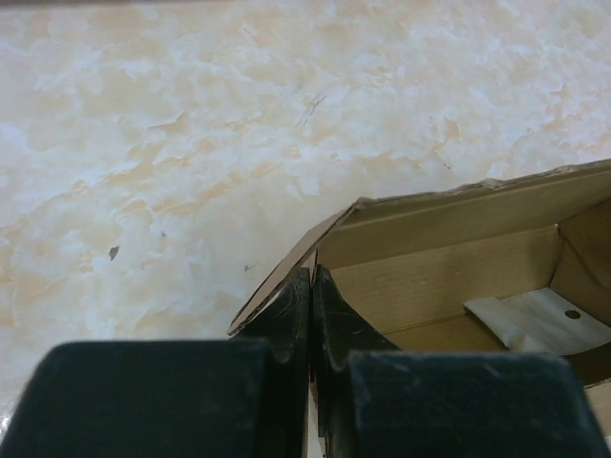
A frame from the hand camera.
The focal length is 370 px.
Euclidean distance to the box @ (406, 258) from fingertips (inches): 3.4
